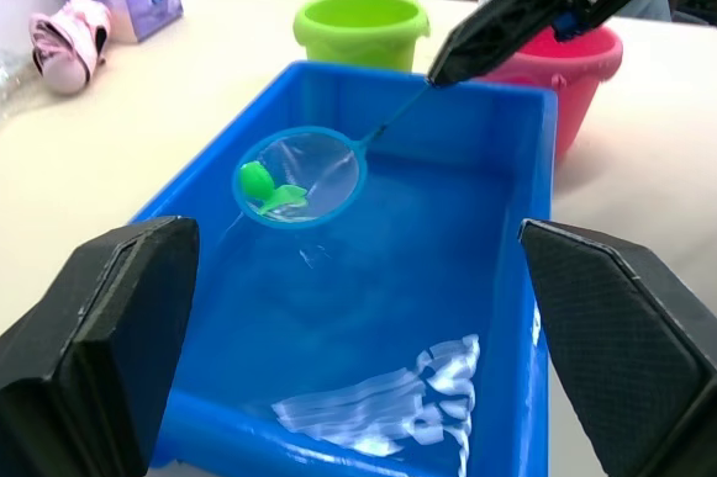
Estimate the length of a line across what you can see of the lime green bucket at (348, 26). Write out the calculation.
Physical span ≈ 10.5 cm
Edge pixels: (295, 20), (424, 35)
Apparent span = √((424 − 295)² + (35 − 20)²) = 130 px
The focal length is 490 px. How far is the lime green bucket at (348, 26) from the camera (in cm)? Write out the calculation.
Depth = focal length × physical span / apparent span = 490 × 10.5 / 130 = 39.6 cm
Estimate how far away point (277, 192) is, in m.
0.281
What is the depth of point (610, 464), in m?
0.071
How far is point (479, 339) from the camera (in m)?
0.241
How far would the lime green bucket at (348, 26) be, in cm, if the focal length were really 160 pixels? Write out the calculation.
Depth = focal length × physical span / apparent span = 160 × 10.5 / 130 = 12.9 cm
